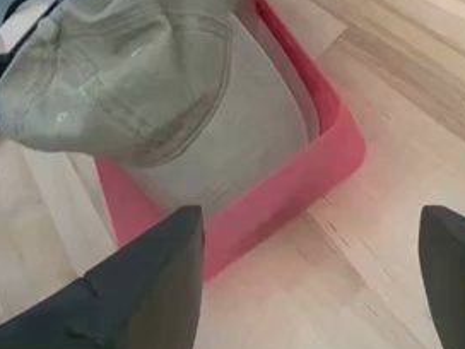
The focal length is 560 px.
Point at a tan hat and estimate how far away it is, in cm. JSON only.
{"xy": [149, 82], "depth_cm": 35.9}
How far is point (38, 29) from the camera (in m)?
0.39
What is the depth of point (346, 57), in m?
0.45
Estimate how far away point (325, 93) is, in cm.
40.6
